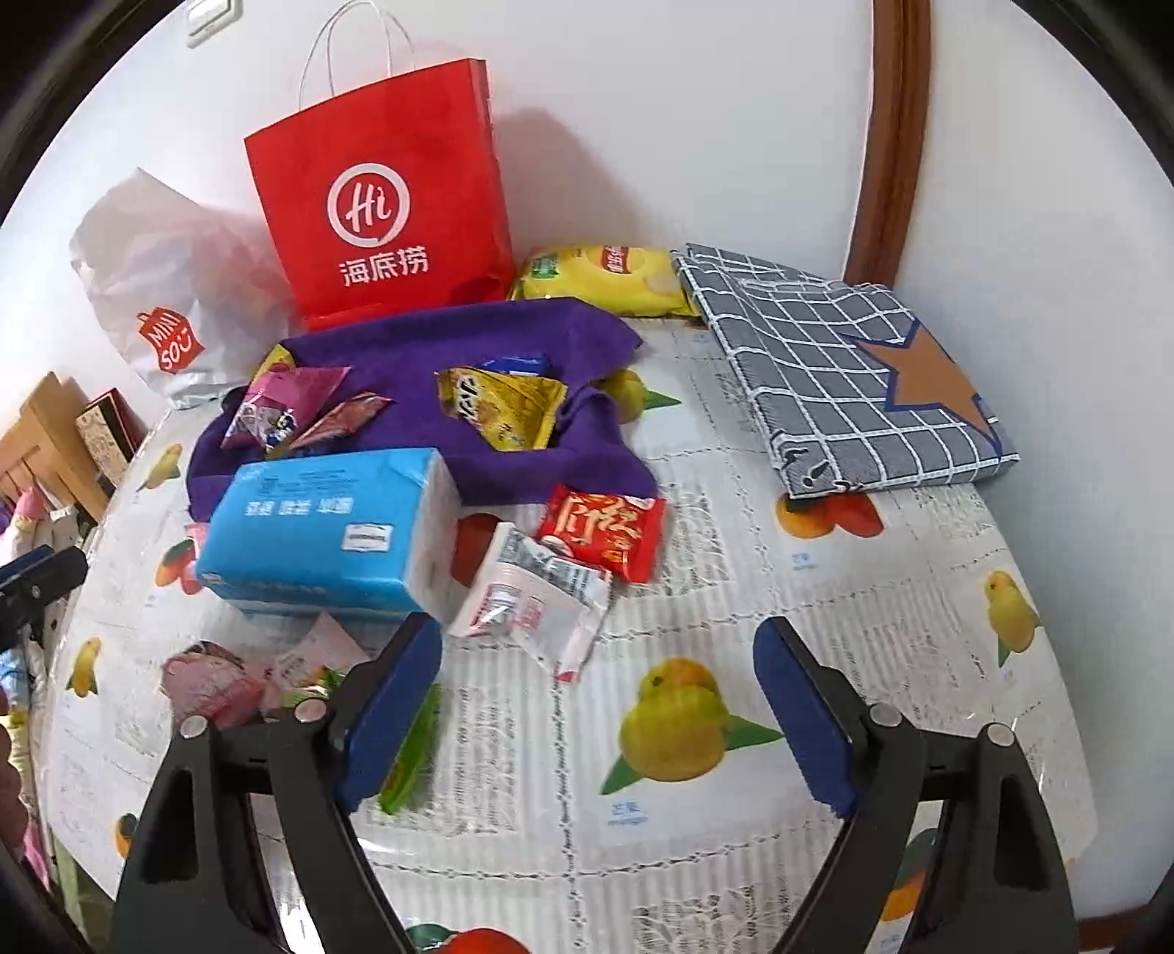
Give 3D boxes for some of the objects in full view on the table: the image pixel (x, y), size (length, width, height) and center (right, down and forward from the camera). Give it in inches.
- white plastic snack packet: [554, 605]; [2.5, 2.4, 1.1]; [-1.0, 2.4, 8.6] in
- red snack packet: [621, 535]; [2.5, 1.8, 0.9]; [0.3, 1.2, 9.8] in

